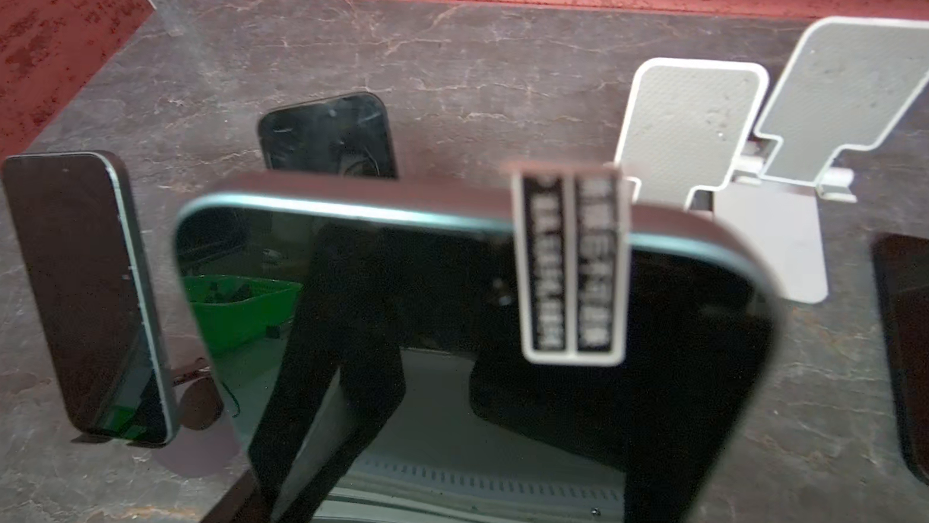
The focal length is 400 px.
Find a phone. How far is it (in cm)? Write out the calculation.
Location: (67, 192)
Edges: (59, 153), (123, 439)
Apparent size = √((123 − 59)² + (439 − 153)²) = 293 px
True size ≈ 14.5 cm
Distance = focal length × true size / apparent size = 400 × 14.5 / 293 = 19.8 cm
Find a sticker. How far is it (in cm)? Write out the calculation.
Location: (570, 266)
Edges: (516, 265), (628, 265)
Apparent size = 628 − 516 = 112 px
True size ≈ 1.0 cm
Distance = focal length × true size / apparent size = 400 × 1.0 / 112 = 3.6 cm
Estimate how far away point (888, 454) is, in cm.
22.2
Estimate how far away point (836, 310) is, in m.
0.261
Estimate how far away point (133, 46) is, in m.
0.532
